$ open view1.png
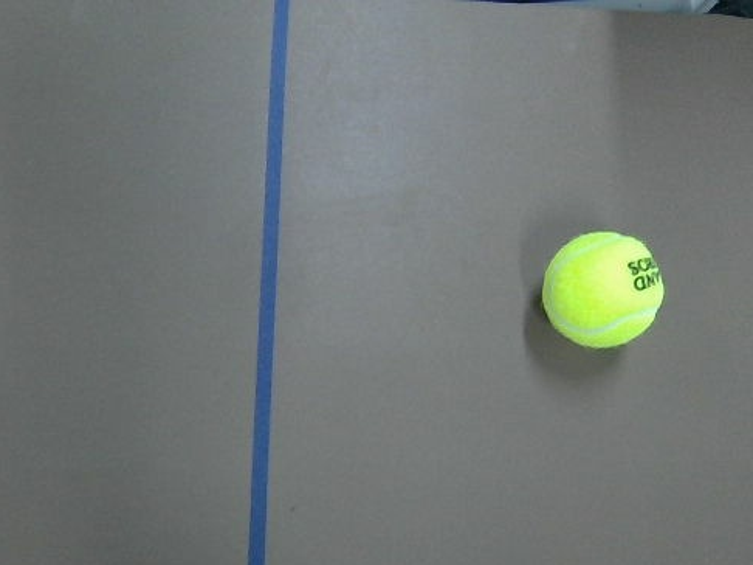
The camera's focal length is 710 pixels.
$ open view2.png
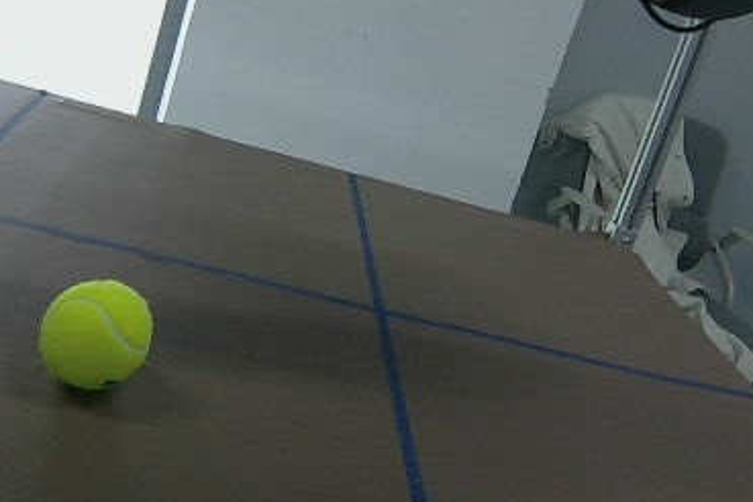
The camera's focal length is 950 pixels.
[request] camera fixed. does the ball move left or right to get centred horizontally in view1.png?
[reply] Left
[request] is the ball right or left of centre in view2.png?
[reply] Left
